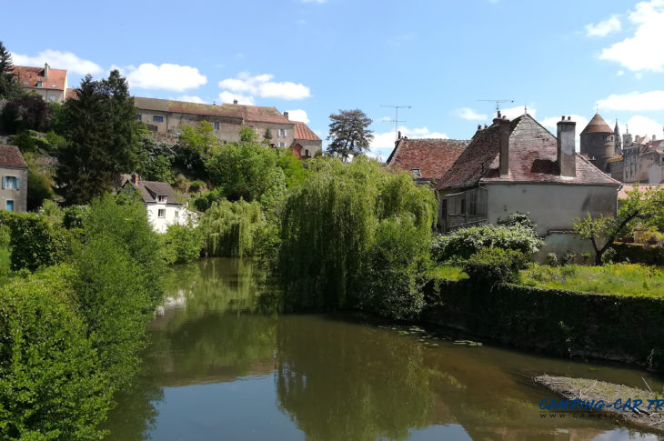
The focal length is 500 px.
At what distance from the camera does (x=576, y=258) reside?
2300cm

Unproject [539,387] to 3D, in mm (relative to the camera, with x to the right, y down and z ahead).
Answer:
(5325, 4288, 12781)

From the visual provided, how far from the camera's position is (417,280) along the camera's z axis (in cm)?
1955

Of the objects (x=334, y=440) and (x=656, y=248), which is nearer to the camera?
(x=334, y=440)

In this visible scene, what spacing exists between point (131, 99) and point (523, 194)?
46941mm

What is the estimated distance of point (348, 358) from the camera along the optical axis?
15734 mm

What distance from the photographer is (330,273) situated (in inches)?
841

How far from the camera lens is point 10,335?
8039mm

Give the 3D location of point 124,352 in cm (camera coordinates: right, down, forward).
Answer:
(-457, 290, 1097)

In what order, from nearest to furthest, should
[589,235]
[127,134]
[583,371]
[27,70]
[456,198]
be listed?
[583,371] < [589,235] < [456,198] < [127,134] < [27,70]

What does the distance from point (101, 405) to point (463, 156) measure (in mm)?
25854

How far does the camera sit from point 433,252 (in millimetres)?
22281

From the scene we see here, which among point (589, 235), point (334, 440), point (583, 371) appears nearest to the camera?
point (334, 440)

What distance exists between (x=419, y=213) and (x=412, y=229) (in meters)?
2.39

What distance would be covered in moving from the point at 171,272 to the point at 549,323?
79.9ft

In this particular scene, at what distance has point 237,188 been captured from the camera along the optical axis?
5841 centimetres

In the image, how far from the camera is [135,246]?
19188mm

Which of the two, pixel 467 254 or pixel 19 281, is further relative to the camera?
pixel 467 254

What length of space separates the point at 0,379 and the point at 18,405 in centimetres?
49

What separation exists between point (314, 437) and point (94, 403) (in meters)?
4.40

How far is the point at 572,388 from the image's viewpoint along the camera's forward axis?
40.3 feet

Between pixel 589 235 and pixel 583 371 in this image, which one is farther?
pixel 589 235

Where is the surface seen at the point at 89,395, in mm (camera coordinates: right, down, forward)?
(-4362, 3142, 8977)
